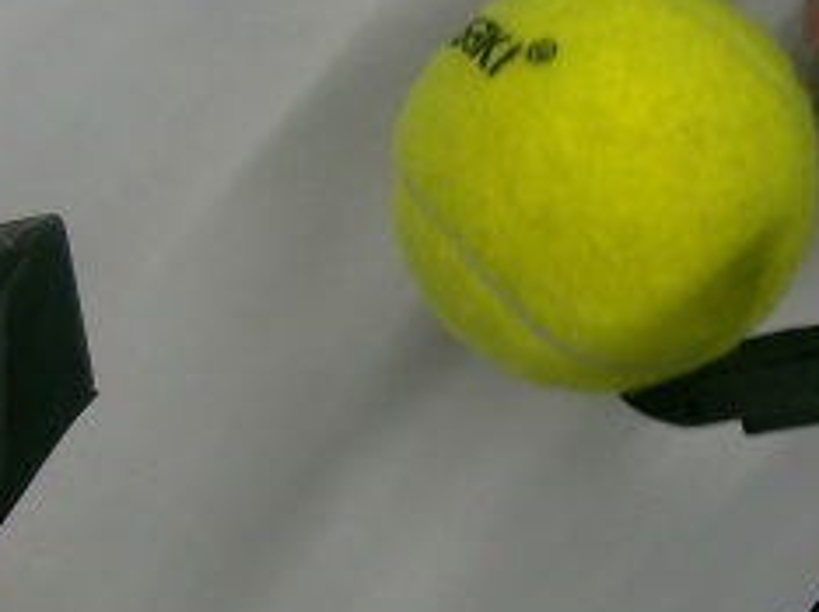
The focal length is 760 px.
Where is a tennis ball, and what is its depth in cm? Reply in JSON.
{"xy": [607, 187], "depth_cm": 9.4}
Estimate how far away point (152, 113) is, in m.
0.18
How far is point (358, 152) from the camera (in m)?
0.19
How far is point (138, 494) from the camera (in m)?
0.19
